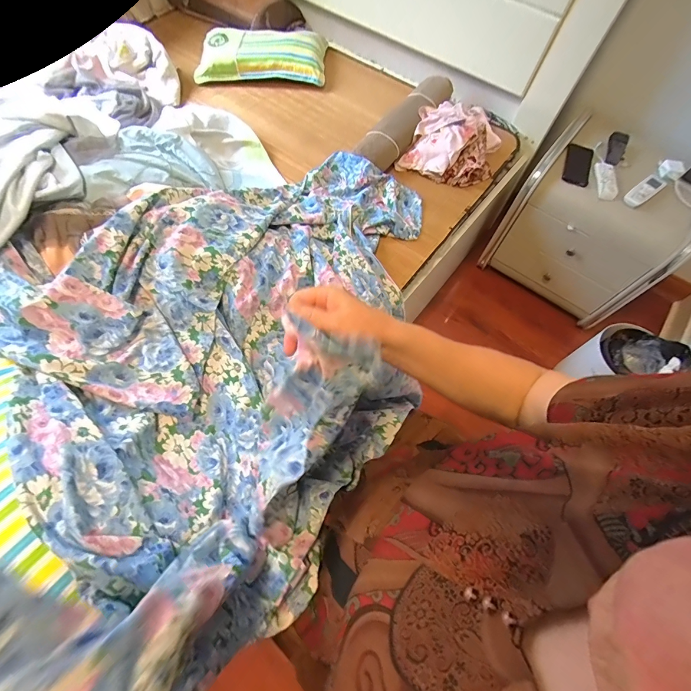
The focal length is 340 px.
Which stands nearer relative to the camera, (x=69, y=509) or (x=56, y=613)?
(x=56, y=613)

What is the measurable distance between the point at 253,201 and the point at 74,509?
0.728 m

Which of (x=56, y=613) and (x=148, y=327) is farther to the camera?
(x=148, y=327)

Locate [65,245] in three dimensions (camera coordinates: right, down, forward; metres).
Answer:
(-0.602, -0.215, 0.739)

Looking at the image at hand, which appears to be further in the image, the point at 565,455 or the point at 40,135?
the point at 40,135

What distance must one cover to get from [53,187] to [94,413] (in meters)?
0.477

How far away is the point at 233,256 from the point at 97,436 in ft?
1.395

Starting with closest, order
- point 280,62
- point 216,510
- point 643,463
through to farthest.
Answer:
point 643,463 < point 216,510 < point 280,62

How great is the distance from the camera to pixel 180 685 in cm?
26.9

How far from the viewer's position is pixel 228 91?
1.243m

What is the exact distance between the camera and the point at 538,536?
218 mm

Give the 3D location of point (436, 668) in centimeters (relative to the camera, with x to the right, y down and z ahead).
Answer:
(5.9, 21.0, 22.3)

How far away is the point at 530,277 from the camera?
138.2cm

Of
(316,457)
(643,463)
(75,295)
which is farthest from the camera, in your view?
(75,295)

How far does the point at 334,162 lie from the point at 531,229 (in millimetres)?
754

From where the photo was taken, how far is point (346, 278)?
0.810 metres

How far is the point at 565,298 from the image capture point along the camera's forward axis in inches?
53.76

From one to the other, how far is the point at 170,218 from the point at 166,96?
74.9 cm

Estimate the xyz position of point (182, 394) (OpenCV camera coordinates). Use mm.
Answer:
(-327, 97, 689)

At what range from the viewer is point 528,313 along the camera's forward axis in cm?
151.3

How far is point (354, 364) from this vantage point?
0.385 meters

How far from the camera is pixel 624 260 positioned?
3.813ft

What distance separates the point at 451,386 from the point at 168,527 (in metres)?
0.472
